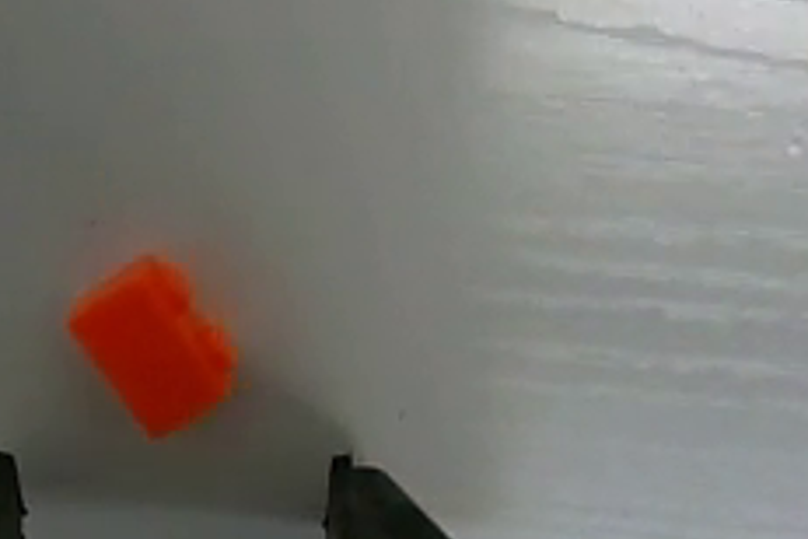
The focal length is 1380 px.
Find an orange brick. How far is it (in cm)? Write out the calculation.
Location: (166, 362)
Endpoints: (109, 277), (204, 412)
Size in pixels = √((204 - 109)² + (412 - 277)²) = 165 px
Actual size ≈ 1.7 cm
Depth = focal length · actual size / size in pixels = 1380 · 1.7 / 165 = 14.2 cm
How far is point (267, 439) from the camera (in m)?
0.149
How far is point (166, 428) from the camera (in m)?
0.145
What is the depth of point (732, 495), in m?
0.149
